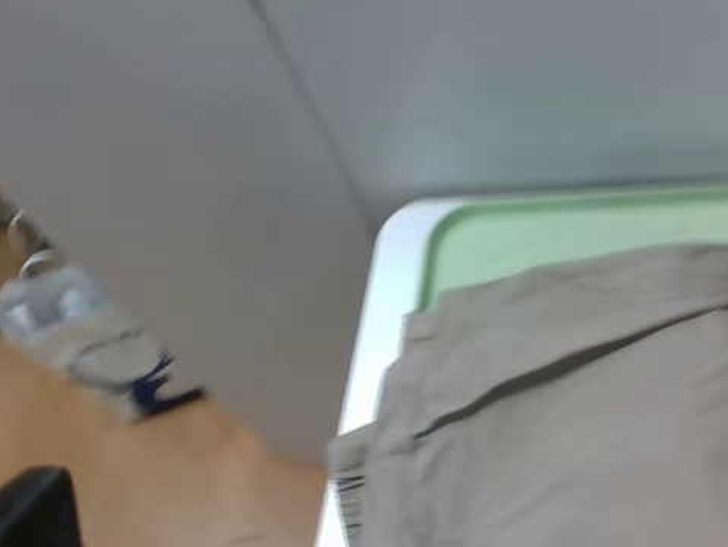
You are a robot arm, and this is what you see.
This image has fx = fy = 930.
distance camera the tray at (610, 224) 22.9 in
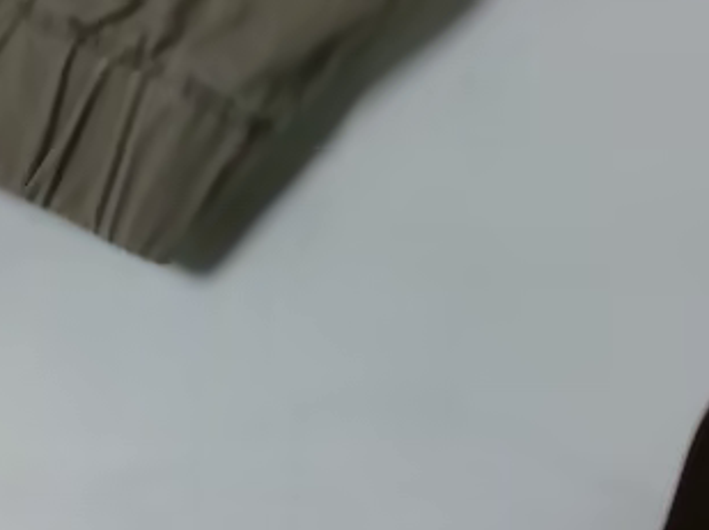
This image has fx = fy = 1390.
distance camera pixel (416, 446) 12.7 in
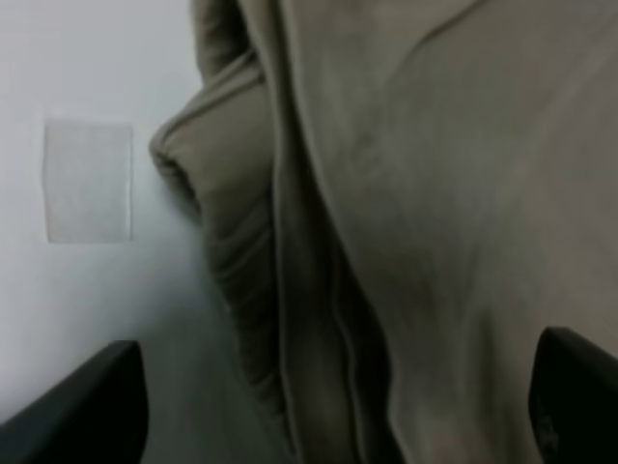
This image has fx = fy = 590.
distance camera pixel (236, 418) 5.6 in
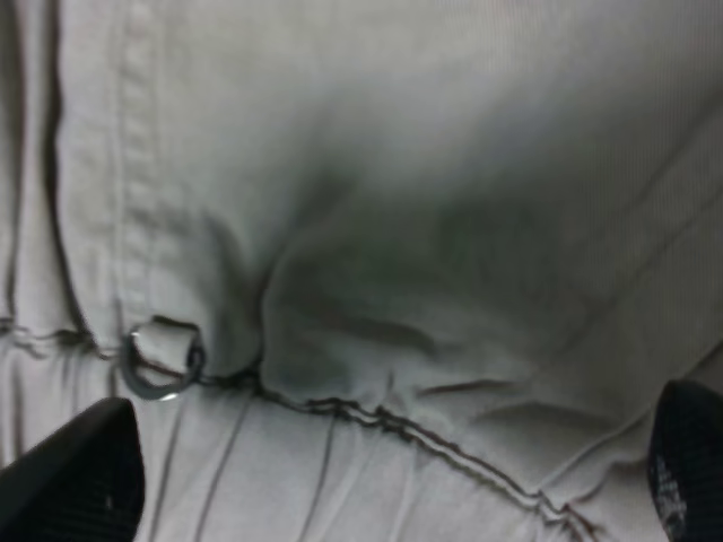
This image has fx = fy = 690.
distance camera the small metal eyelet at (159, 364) 5.7 in
